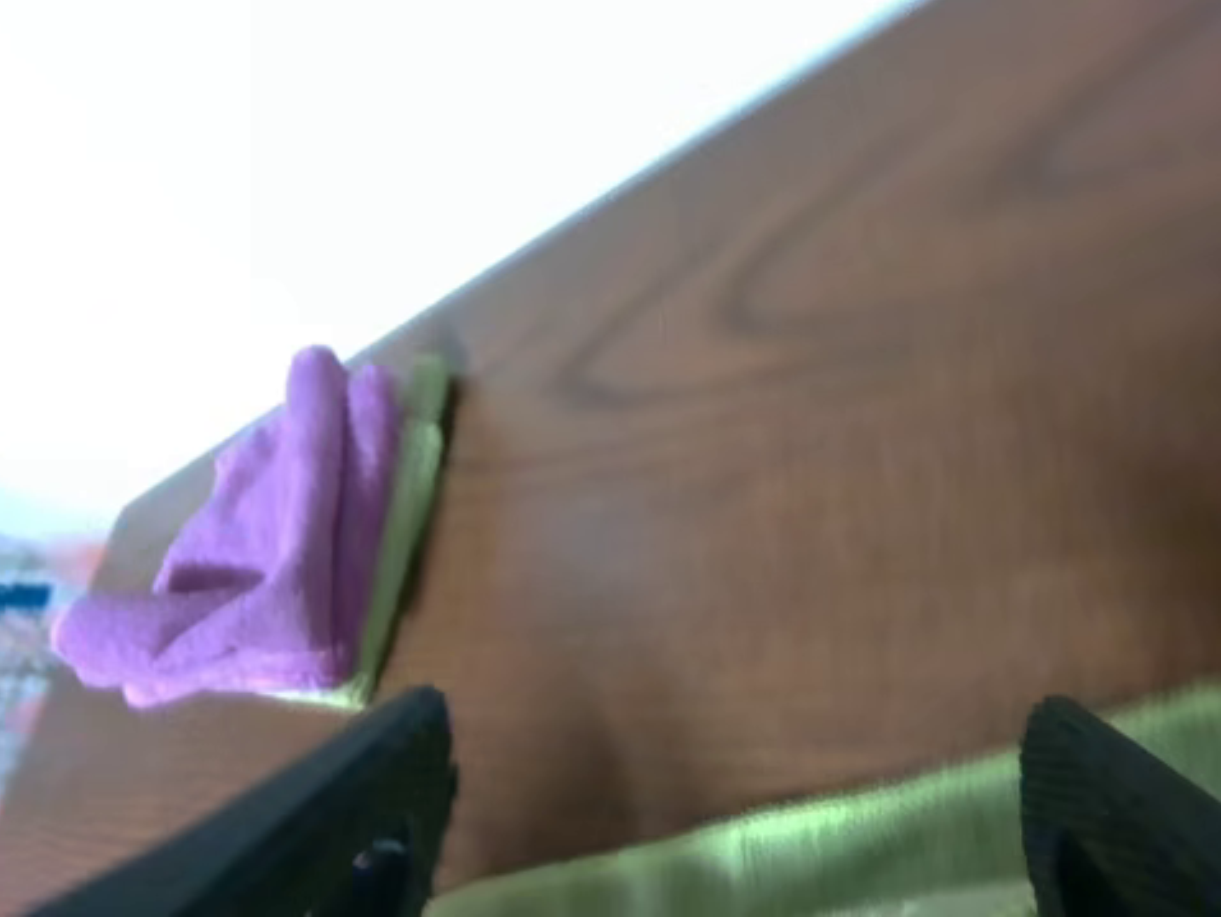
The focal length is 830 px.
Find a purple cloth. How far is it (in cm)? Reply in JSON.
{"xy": [243, 624], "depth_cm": 32.9}
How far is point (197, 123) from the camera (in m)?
0.399
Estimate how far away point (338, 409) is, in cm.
38.6
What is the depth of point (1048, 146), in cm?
23.5
